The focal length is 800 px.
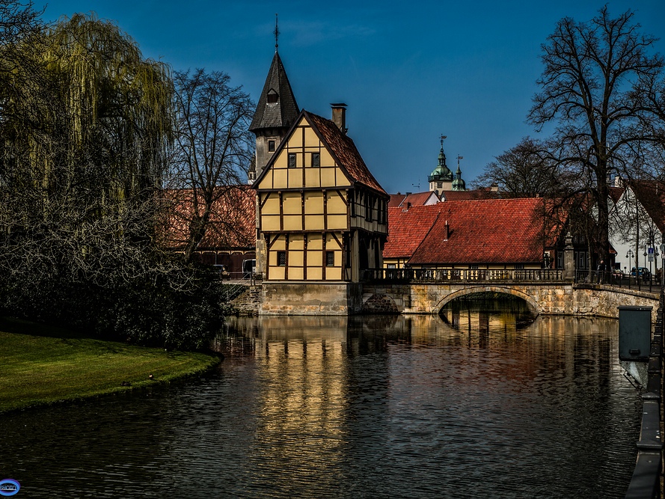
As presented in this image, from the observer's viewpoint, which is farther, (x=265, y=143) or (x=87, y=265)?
(x=265, y=143)

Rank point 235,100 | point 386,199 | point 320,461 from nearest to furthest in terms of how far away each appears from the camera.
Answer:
1. point 320,461
2. point 235,100
3. point 386,199

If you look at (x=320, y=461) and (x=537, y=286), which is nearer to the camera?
(x=320, y=461)

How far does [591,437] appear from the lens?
15.2 meters

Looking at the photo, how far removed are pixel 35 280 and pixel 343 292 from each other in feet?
81.7

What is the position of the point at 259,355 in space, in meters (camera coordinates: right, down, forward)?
(-2.57, 3.73, 28.16)

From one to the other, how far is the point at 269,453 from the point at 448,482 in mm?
3407

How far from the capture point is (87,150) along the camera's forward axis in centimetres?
2497

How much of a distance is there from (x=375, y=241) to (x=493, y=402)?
34329 mm

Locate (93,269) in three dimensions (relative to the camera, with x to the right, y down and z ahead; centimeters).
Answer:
(-716, 61, 2414)

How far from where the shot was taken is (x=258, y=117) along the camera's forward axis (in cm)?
5081

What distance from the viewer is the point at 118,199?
25.8 m

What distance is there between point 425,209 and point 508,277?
15548 millimetres

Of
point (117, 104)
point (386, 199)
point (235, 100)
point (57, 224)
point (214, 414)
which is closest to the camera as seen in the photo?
point (214, 414)

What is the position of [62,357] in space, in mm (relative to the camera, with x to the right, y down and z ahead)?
(-7312, 2917, 21797)

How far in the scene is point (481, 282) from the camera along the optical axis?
46987 mm

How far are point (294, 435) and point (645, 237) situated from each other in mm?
60352

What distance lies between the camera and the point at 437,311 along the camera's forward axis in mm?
48205

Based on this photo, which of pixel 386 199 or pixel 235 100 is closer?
pixel 235 100

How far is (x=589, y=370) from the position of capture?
23952 millimetres

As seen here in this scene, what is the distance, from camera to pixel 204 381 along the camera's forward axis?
2183 centimetres

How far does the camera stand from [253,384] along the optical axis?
71.2 feet

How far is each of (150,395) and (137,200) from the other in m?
7.00
